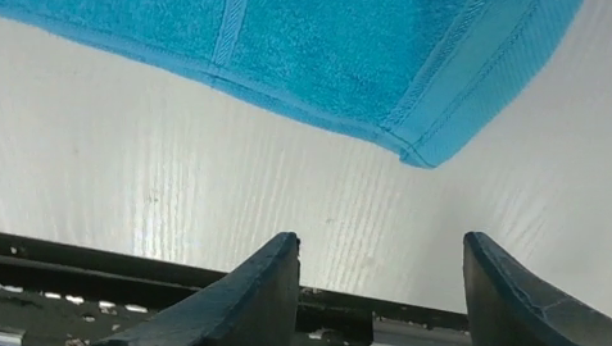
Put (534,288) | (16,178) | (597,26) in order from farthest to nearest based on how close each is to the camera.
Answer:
(16,178) > (597,26) > (534,288)

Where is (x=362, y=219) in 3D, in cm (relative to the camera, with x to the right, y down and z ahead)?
(2.8, 2.3, 26.9)

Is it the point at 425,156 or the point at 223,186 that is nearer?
the point at 425,156

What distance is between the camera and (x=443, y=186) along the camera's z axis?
25.0cm

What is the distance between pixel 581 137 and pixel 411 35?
92 mm

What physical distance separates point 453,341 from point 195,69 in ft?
0.709

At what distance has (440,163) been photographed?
23.1 centimetres

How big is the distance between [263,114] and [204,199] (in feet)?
0.192

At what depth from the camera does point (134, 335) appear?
0.086 m

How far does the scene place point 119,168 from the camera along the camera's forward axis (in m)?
0.266

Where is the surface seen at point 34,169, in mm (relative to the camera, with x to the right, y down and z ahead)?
(-123, -1, 273)

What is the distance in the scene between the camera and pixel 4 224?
29.9cm

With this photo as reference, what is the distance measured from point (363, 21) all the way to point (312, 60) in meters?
0.026

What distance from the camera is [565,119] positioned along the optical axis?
21.9cm

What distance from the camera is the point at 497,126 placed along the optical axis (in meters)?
0.226

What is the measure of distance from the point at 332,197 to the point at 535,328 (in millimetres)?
185

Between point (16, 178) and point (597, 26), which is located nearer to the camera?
point (597, 26)

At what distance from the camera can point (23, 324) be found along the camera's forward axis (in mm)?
350

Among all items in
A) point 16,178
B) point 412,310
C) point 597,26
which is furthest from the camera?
point 412,310

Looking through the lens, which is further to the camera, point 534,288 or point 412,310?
point 412,310

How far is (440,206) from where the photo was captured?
25.7 cm

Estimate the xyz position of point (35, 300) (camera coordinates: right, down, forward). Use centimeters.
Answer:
(-14.9, 7.2, 33.3)

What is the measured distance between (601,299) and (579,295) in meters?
0.013
